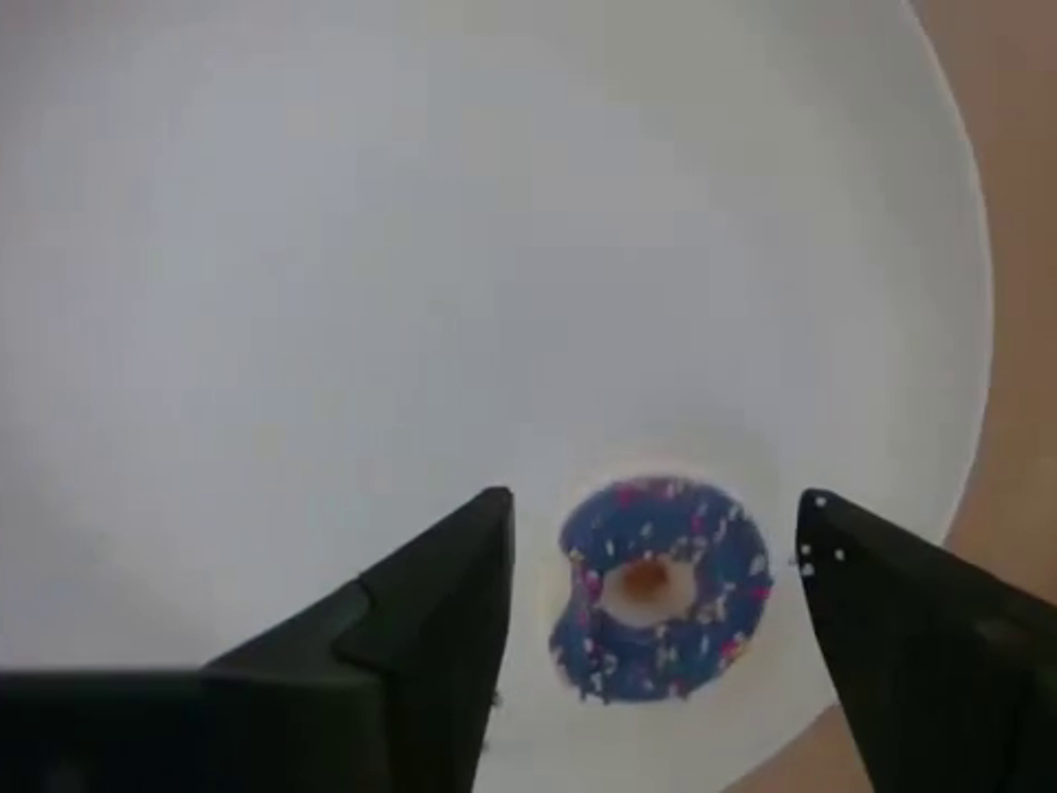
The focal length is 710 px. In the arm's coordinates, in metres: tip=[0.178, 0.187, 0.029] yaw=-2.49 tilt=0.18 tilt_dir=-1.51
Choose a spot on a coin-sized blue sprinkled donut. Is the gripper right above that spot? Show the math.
Coin-sized blue sprinkled donut: pixel (657, 584)
Where the gripper would land: (641, 454)
Error right in the image ~ 0.003 m
Error up in the image ~ -0.026 m
Image right, in the arm's axes = (cos(yaw), sin(yaw)) = (cos(-2.49), sin(-2.49)) = (-0.795, -0.606)
Image up, in the arm's axes = (-sin(yaw), cos(yaw)) = (0.606, -0.795)
Move = error right * image right + error up * image up = 0.003 * (-0.795, -0.606) + (-0.026) * (0.606, -0.795) = (-0.018, 0.019) m
Goal = tip + move = (0.178, 0.187) + (-0.018, 0.019) = (0.160, 0.206) m
Distance to move = sqrt((-0.018)**2 + 0.019**2) = 0.026 m
Lined up (within 0.02 m)? 0.026 >= 0.02, so no
